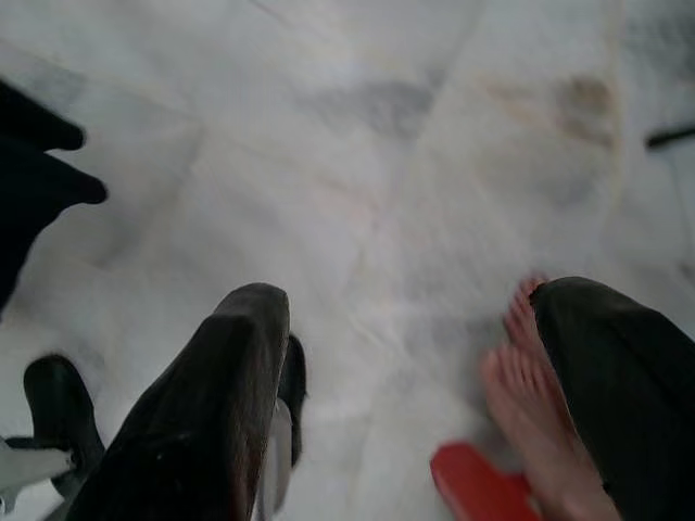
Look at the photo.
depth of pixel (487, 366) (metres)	0.550
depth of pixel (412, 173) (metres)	0.629
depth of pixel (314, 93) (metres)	0.612
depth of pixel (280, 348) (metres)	0.091
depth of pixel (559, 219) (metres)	0.657
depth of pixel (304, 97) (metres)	0.612
